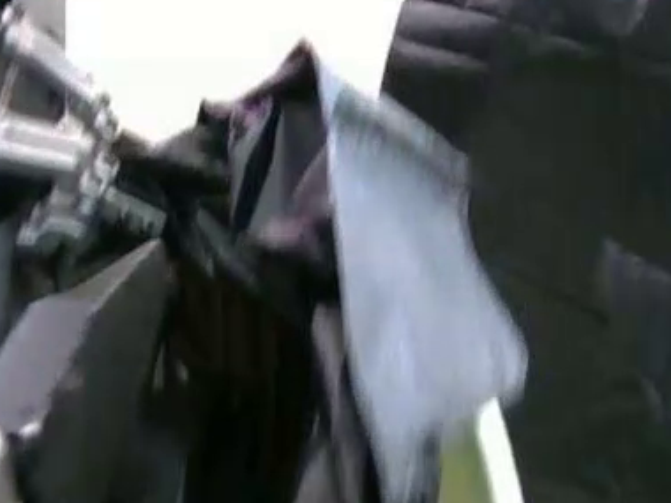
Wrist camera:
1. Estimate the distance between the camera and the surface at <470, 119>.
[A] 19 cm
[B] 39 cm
[B]
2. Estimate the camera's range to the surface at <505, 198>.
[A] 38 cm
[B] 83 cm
[A]
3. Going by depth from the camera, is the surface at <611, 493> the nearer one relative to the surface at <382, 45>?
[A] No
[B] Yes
[B]
